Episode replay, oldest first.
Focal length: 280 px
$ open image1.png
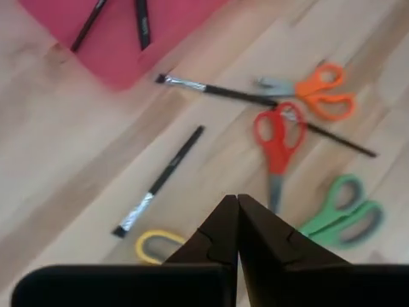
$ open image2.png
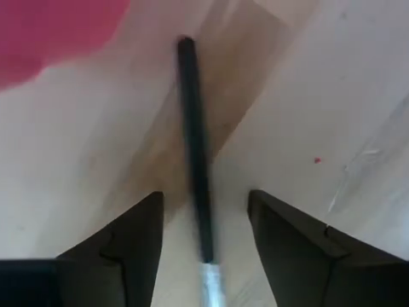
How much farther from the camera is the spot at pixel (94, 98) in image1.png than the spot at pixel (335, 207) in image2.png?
6.7 inches
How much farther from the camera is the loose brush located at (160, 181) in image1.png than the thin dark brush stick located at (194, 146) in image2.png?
7.0 inches
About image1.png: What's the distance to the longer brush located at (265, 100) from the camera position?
11.7 inches
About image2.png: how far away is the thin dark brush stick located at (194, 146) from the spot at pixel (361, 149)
2.2 inches
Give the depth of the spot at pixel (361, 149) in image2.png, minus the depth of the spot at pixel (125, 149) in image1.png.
-6.9 inches
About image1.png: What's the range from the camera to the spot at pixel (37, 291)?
1.4 inches
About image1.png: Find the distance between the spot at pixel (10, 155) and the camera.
9.9 inches
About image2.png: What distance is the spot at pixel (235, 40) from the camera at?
3.3 inches
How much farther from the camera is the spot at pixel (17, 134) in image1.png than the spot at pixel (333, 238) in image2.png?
7.3 inches
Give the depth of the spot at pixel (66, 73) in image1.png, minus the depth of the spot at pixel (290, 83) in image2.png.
7.1 inches
